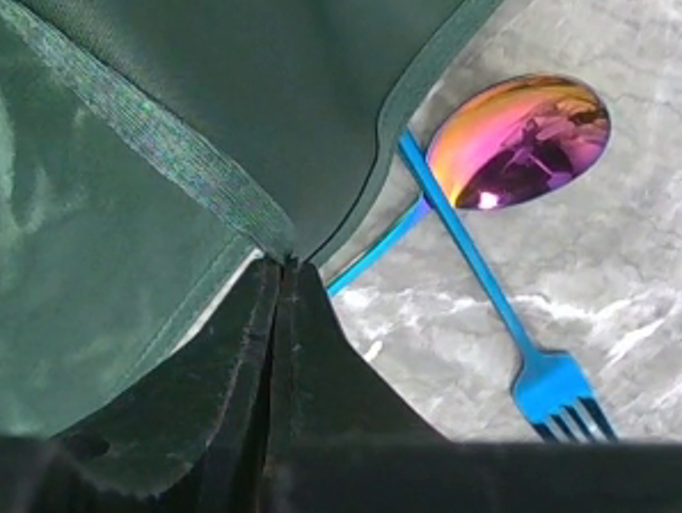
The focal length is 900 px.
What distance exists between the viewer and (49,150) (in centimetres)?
23.5

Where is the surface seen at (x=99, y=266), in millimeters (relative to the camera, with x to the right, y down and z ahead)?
(-68, 3, 252)

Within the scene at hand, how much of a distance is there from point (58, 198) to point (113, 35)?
0.048 meters

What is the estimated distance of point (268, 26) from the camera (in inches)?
9.25

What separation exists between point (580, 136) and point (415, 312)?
7.7 cm

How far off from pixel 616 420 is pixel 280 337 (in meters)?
0.245

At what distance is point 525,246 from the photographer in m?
0.284

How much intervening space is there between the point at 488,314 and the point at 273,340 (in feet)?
0.632

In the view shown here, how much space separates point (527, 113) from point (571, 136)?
13 millimetres

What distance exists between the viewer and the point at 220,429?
3.19 inches

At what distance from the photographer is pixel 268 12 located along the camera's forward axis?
23.4 centimetres

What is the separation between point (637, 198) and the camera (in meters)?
0.287

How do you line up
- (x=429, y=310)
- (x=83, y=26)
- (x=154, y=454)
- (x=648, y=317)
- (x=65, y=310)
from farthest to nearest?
(x=648, y=317)
(x=429, y=310)
(x=65, y=310)
(x=83, y=26)
(x=154, y=454)

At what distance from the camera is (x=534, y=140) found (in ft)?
0.797

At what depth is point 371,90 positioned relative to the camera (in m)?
0.248

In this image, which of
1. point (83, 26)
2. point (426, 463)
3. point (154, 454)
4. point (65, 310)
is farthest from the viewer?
point (65, 310)

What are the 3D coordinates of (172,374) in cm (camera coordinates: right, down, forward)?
(-1.8, 1.2, 9.6)

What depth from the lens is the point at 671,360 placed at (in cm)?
31.9

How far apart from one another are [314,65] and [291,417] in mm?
170

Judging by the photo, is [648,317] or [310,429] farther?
[648,317]

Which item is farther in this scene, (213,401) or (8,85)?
(8,85)

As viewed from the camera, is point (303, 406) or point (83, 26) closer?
point (303, 406)

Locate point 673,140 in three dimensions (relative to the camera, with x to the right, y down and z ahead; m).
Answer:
(0.104, -0.036, 0.282)
